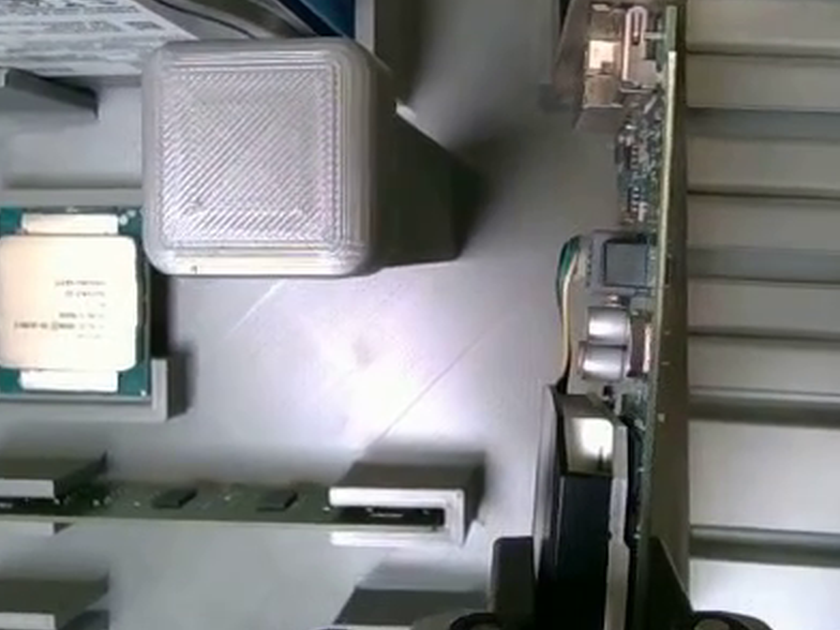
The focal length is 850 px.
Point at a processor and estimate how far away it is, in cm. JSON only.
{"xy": [71, 288], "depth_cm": 23.2}
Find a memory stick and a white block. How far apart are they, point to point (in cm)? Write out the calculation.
Memory stick: pixel (198, 498), depth ≈ 23.7 cm
White block: pixel (262, 155), depth ≈ 9.8 cm
Difference across the image ≈ 10.1 cm
Depth difference = 23.7 − 9.8 = 13.9 cm
Total distance = √(difference across the image² + depth difference²) = √(10.1² + 13.9²) = 17.2 cm
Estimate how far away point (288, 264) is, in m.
0.10
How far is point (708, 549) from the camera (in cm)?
23.9
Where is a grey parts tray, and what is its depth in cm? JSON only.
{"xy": [476, 369], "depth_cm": 23.9}
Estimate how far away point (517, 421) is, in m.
0.24
